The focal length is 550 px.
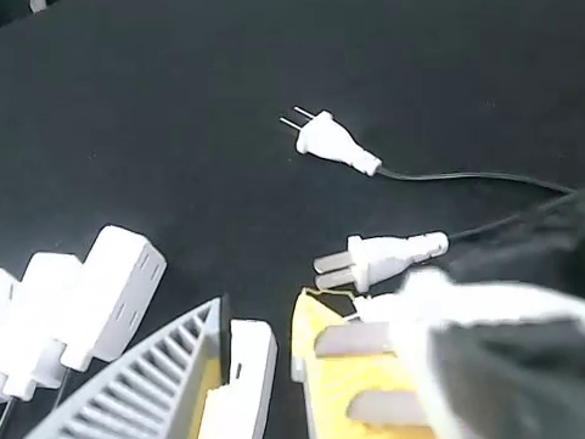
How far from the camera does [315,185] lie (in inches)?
11.15

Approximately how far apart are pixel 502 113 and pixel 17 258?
10.35 inches

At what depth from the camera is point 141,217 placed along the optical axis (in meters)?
0.282

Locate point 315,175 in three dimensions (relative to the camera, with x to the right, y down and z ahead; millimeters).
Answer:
(12, -23, 287)

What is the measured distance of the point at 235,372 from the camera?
0.206m

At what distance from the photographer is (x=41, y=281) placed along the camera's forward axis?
0.226 meters

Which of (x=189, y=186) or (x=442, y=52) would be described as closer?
(x=189, y=186)

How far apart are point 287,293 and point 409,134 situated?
0.114m

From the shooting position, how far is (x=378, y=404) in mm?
94

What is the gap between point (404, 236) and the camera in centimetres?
25.8

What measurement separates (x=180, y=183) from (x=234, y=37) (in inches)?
5.24

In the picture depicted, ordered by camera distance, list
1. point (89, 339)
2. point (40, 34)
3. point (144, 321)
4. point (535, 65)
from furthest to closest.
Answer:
point (40, 34), point (535, 65), point (144, 321), point (89, 339)

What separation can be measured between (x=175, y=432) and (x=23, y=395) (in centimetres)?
15.2

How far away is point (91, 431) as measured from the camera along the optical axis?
8.5 centimetres

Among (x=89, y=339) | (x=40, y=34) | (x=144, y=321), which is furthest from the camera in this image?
(x=40, y=34)

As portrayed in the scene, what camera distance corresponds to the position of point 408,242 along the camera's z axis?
24.0 centimetres

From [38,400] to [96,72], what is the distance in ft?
0.747

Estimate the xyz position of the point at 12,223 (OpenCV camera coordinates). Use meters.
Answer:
(-0.150, 0.002, 0.289)

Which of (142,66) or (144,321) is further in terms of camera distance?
(142,66)

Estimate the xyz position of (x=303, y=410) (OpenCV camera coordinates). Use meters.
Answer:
(0.004, 0.073, 0.213)

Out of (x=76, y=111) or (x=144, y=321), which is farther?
(x=76, y=111)

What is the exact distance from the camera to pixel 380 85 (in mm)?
325

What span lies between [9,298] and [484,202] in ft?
0.709
